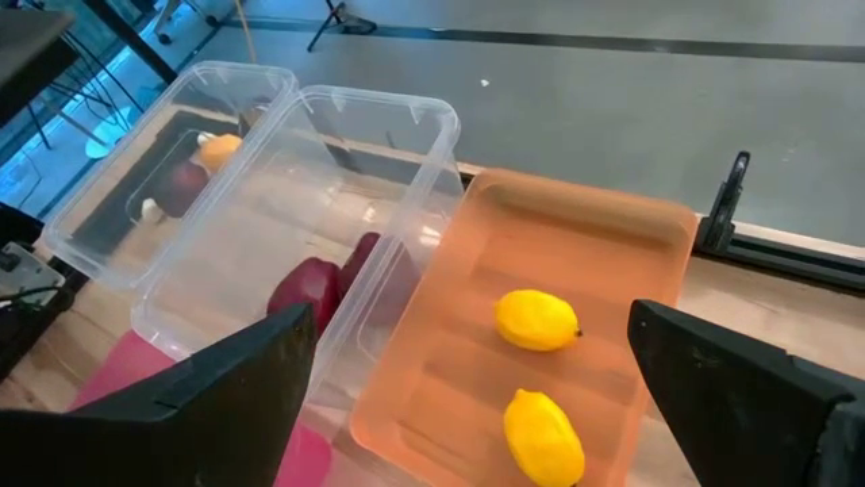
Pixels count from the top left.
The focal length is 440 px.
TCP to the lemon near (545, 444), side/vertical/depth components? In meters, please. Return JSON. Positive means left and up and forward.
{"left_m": -0.060, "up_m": -0.178, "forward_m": 0.136}
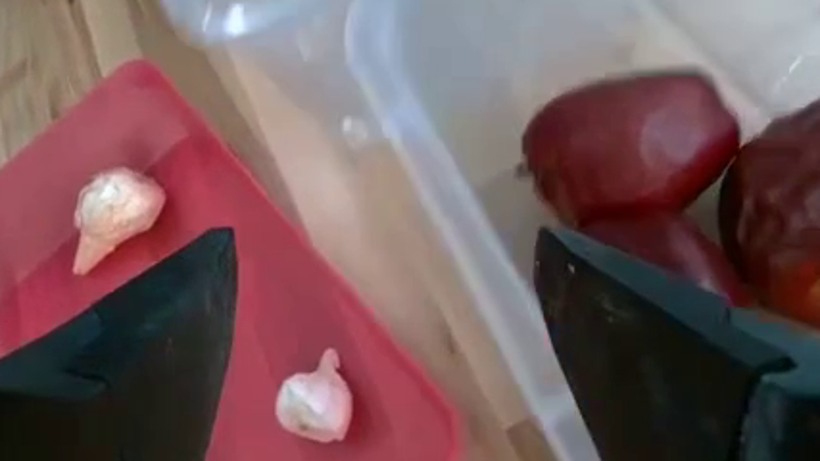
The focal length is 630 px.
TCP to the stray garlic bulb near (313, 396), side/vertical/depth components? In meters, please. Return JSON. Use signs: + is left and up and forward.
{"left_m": 0.023, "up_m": -0.146, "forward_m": 0.124}
